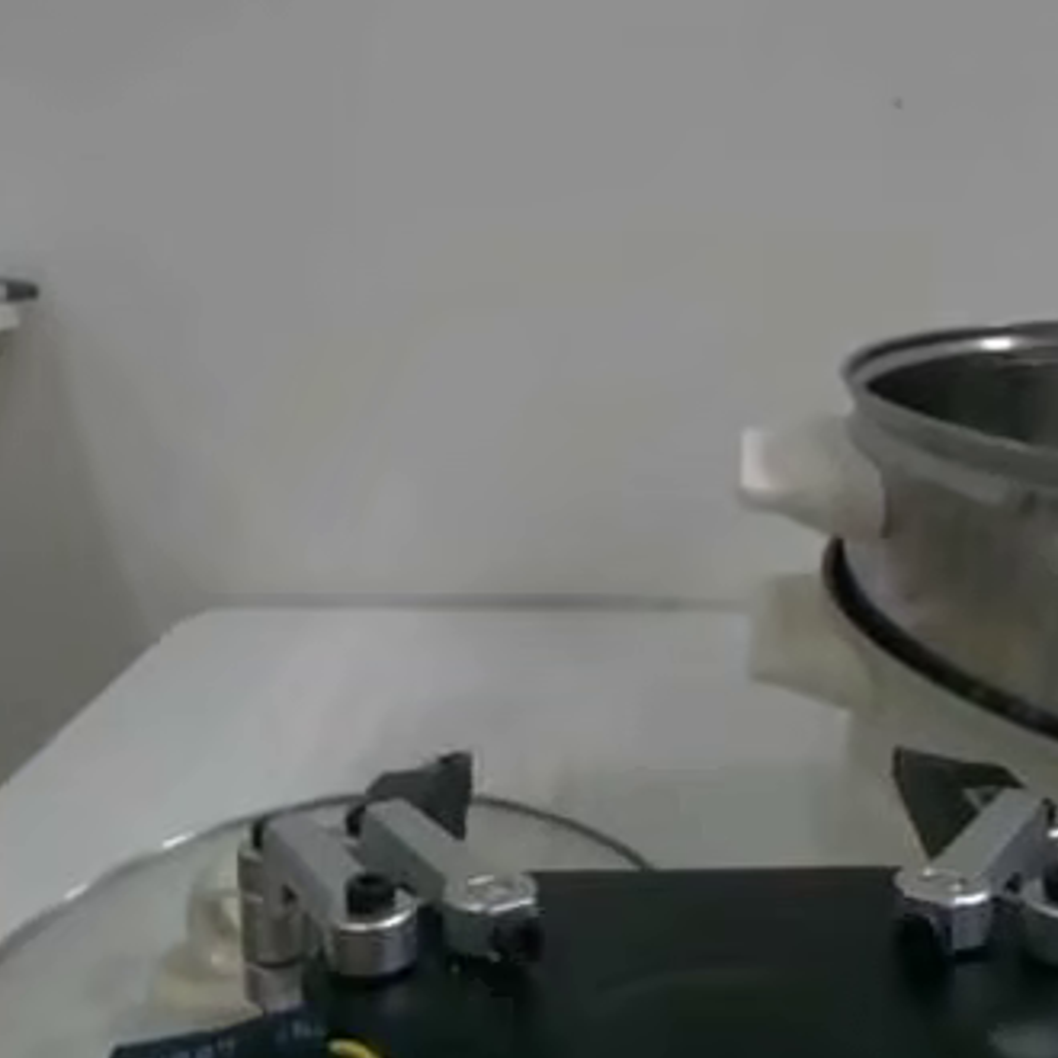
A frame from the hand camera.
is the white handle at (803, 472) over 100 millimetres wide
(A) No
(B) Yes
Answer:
(A)
